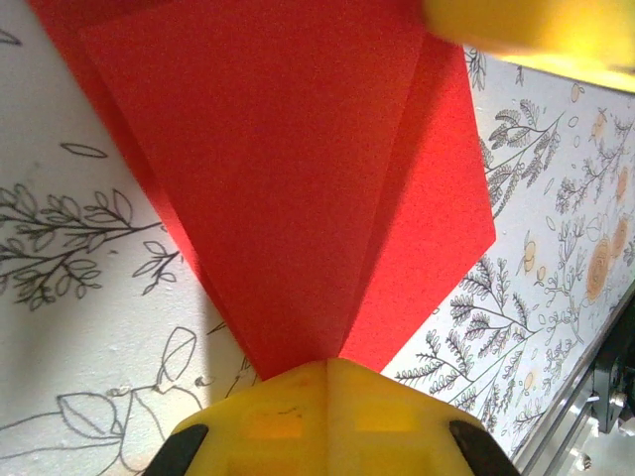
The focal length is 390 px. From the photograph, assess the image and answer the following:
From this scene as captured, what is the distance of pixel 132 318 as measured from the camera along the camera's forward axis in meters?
0.07

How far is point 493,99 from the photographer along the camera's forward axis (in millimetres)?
127

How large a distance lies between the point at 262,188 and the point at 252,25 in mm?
29

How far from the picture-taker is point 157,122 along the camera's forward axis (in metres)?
0.06

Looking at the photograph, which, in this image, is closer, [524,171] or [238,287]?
[238,287]

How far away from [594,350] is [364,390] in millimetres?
262

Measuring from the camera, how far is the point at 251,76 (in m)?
0.07

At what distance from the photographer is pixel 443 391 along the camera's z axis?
0.446ft

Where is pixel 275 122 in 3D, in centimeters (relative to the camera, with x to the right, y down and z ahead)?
(-0.9, -2.2, 7.4)

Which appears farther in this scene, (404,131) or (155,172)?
(404,131)

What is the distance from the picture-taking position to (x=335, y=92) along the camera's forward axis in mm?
82

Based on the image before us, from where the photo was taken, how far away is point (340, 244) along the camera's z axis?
91 millimetres

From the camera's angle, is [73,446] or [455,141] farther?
[455,141]

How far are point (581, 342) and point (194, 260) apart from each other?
0.26 metres

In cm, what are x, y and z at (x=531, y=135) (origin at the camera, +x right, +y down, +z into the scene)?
(8.2, -4.0, 14.9)

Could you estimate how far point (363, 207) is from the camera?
9.4cm

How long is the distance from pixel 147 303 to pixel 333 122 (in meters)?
0.05
